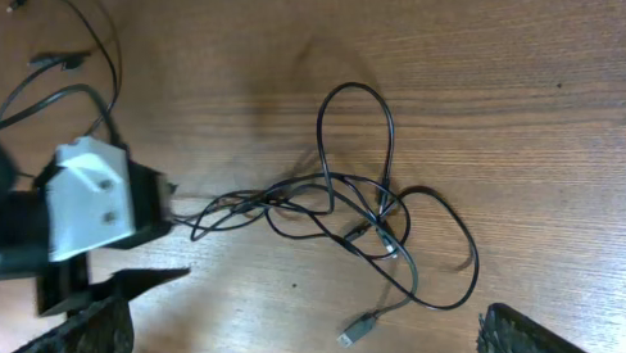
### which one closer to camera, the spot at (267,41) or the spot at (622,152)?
spot at (622,152)

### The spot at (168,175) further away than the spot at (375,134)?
Yes.

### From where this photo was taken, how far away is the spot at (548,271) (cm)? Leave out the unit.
30.9

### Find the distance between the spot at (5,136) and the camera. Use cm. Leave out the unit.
55.9

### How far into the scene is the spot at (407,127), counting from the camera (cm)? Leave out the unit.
32.4

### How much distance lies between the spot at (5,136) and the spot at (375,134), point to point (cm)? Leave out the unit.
51.9

